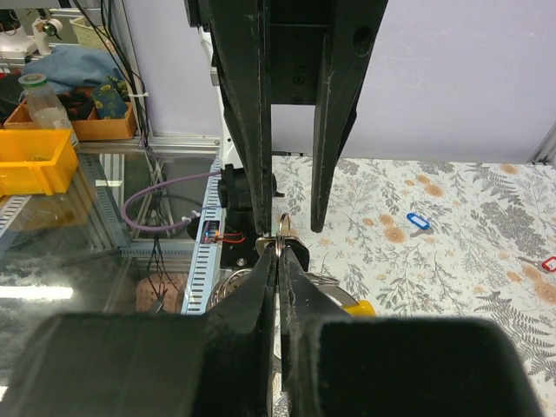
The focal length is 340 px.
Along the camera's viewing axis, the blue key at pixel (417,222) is 66.3cm out.
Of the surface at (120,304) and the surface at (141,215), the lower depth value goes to the surface at (120,304).
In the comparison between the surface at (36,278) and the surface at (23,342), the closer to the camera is the surface at (23,342).
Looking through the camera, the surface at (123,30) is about 65.2cm away.
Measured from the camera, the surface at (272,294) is 9.6cm away.
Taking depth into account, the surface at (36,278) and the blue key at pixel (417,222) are 66.9cm apart.
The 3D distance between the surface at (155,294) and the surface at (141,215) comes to 18.5cm.
